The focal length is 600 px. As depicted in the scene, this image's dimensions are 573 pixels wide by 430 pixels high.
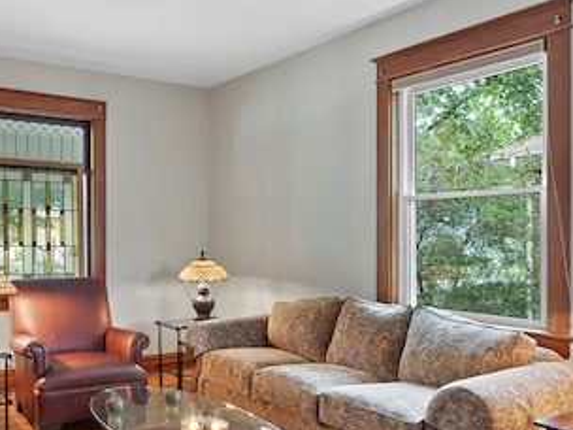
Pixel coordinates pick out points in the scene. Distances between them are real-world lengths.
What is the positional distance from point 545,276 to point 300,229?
191cm

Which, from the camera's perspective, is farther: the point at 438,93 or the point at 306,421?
the point at 438,93

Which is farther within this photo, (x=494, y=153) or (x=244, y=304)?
(x=244, y=304)

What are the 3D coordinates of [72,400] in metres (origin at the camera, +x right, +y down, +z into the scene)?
(-1.35, 1.17, 3.56)

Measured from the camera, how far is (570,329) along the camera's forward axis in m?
3.25

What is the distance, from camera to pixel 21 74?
4.73 metres

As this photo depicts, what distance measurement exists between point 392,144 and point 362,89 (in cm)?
50

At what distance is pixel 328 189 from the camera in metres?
4.58

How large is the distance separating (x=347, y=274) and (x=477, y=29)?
1783 mm

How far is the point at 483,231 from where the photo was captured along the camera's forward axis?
148 inches

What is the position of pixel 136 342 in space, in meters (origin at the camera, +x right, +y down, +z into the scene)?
(-1.05, 0.89, 4.02)

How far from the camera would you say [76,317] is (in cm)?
422

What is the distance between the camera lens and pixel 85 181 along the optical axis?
5.13 m

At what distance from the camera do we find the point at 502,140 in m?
3.69

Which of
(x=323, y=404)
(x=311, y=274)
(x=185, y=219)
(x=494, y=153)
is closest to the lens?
(x=323, y=404)

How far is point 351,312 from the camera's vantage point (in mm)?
3892

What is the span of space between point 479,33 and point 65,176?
338 centimetres

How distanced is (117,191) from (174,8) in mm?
1953

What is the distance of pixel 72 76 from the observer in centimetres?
502

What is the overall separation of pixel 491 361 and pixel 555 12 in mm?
1808

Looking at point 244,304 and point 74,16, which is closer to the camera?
point 74,16

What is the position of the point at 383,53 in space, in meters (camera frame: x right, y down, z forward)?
(0.63, -1.08, 4.22)

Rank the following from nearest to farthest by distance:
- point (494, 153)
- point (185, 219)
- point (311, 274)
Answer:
point (494, 153)
point (311, 274)
point (185, 219)
